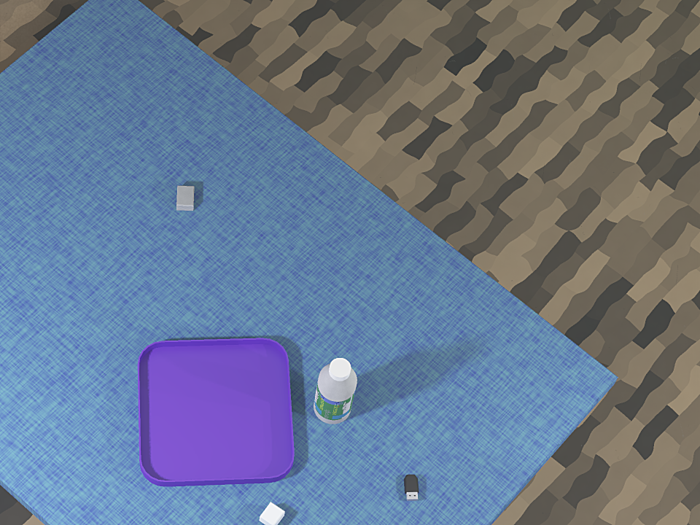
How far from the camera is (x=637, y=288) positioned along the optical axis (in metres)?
3.726

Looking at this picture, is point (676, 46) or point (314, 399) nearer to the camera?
point (314, 399)

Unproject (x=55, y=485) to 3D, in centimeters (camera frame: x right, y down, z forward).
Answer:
(-41.9, 31.7, 252.2)

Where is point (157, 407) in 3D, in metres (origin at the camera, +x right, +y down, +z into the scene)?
(-0.280, 0.212, 2.587)

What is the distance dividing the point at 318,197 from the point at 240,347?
0.287 metres

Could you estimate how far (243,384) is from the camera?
2.616 m

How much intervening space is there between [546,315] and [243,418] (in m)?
1.228

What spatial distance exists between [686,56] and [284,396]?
69.68 inches

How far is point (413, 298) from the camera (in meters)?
2.711

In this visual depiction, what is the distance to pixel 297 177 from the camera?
9.158ft

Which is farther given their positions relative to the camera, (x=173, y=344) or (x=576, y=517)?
(x=576, y=517)

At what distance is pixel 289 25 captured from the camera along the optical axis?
12.981 ft

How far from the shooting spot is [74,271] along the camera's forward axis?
268.1cm

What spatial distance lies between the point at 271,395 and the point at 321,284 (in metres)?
0.202

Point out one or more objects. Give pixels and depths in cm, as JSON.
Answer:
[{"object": "plug", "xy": [411, 487], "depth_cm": 255.6}, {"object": "tray", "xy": [214, 412], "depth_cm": 259.2}]

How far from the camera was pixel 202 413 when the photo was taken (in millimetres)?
2589

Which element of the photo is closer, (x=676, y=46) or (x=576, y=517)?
(x=576, y=517)

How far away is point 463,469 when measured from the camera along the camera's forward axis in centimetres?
258.9
